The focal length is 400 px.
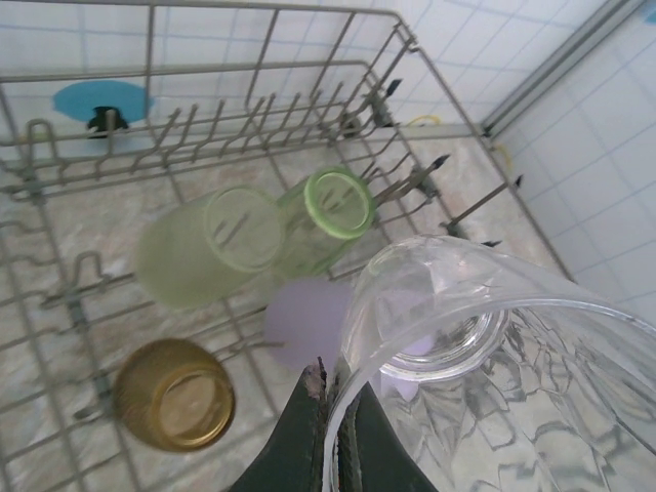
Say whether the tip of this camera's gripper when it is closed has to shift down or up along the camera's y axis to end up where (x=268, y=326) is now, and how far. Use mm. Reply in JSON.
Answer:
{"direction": "down", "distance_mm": 34}

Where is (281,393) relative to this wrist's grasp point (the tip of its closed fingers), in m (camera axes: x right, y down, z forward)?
(-0.043, 0.101, 0.274)

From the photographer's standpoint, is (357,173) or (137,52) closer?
(137,52)

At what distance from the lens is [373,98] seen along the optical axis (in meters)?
0.481

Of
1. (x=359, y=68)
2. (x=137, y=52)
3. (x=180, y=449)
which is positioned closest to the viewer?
(x=180, y=449)

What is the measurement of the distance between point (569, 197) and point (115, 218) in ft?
2.198

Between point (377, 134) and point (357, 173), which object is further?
point (377, 134)

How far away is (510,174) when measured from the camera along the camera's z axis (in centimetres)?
73.5

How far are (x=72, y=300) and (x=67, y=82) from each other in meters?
0.199

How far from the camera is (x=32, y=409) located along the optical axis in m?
0.294

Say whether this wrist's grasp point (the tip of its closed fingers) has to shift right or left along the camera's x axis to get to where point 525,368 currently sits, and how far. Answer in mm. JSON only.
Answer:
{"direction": "right", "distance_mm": 72}

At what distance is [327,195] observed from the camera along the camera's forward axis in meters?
0.327

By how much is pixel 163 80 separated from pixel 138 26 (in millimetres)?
63

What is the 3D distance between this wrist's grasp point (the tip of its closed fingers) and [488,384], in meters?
0.082

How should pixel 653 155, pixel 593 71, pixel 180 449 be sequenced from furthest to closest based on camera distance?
pixel 593 71 → pixel 653 155 → pixel 180 449

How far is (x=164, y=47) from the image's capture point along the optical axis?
1.211 ft

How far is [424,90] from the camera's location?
0.587 meters

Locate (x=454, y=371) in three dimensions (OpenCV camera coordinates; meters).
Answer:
(0.047, 0.046, 0.148)

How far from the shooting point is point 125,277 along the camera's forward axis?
1.172ft

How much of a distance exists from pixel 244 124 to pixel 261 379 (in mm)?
294

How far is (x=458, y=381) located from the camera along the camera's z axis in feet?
0.488

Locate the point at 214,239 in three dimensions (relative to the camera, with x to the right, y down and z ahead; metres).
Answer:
(-0.067, -0.005, 0.239)

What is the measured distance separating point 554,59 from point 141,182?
62.3 centimetres

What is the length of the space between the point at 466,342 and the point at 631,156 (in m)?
0.609

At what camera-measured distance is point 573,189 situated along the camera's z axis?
65.4 cm

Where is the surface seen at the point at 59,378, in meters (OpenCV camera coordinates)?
(-0.208, 0.102, 0.309)
